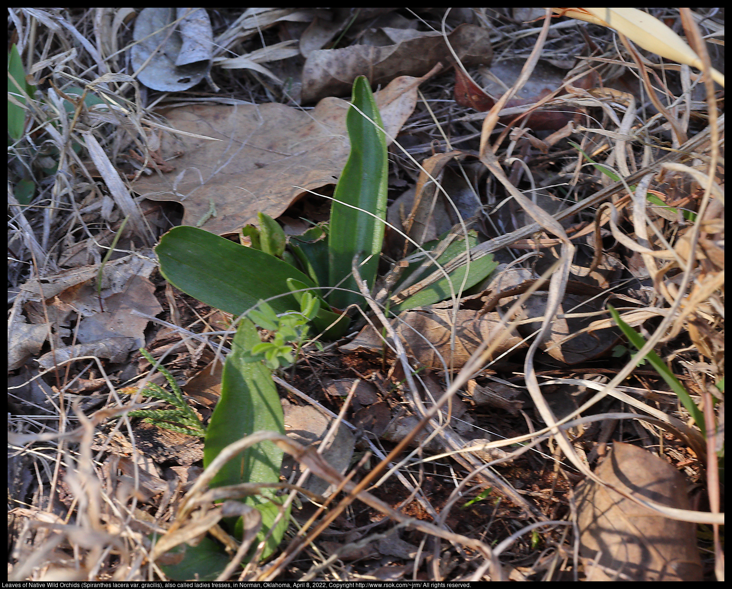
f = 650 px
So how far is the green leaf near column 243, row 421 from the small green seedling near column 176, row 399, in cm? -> 2.0 centimeters
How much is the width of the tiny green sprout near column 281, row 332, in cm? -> 1.3 centimeters
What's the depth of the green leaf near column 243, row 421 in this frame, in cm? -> 13.6 centimeters
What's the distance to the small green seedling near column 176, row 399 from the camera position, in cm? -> 14.6 centimeters
